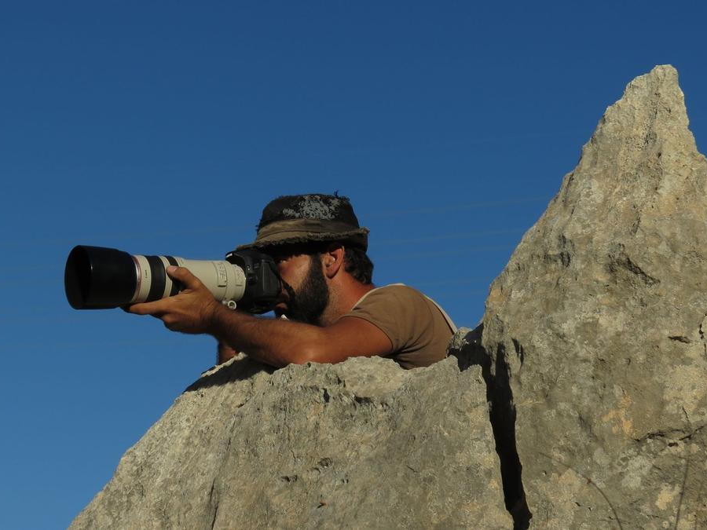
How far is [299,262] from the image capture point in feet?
18.3

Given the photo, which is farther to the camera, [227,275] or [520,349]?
[227,275]

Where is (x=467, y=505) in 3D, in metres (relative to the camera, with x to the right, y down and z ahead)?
(0.34, 0.73, 3.19)

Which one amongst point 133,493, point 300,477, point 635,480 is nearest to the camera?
point 635,480

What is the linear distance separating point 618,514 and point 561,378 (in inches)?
16.7

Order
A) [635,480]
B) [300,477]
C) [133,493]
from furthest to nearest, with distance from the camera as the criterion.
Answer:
[133,493] > [300,477] > [635,480]

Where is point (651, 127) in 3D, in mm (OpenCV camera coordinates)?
(1005, -464, 3569)

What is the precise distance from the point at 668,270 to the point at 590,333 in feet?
1.00

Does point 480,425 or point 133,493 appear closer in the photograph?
point 480,425

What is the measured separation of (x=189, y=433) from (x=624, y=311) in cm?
218

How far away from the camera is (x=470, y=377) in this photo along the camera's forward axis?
3.39 metres

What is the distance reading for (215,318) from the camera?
4863 mm

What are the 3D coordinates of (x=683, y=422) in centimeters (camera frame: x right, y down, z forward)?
(96, 46, 308)

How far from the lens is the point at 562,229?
3.47 metres

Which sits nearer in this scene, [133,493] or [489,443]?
[489,443]

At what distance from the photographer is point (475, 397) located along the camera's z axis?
10.9 feet

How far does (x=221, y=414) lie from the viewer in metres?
4.52

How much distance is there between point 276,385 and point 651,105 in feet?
5.85

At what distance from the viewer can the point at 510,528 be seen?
315 centimetres

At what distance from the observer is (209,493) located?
413 cm

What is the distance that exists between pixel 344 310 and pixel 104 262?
1.59m

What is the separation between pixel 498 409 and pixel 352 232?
94.5 inches

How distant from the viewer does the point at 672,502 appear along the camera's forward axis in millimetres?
3052
